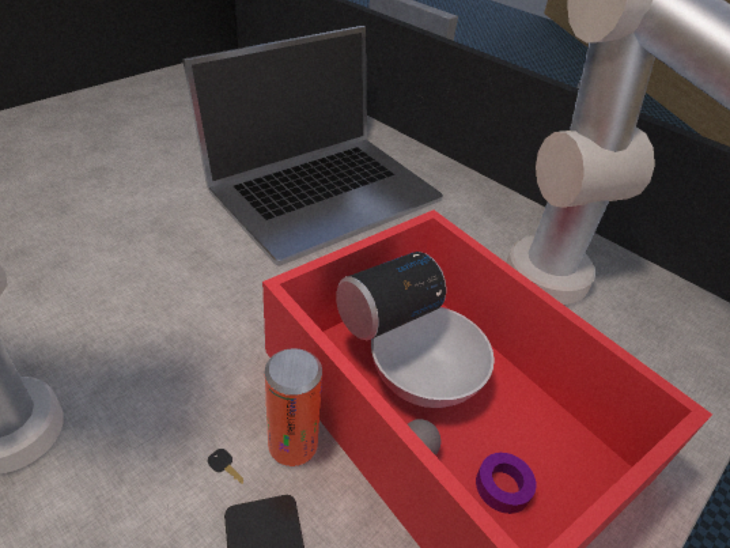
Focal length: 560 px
Input: I need the actual distance from the bowl at (434, 359) to the surface at (121, 298), not the on-screen one.
Output: Approximately 42.0 cm
Input: I need the depth offset of the surface at (127, 94) relative to the bowl at (434, 359), please.
Output: Approximately 47.1 cm
Input: What's the range from the camera to the key at (223, 463)?
Output: Approximately 57.2 cm
Input: How far does the laptop at (297, 143) lie from the point of view of this shot?
Output: Approximately 99.1 cm
Input: Distance of the can at (390, 294) relative to the key at (223, 463)?
Output: Approximately 24.8 cm
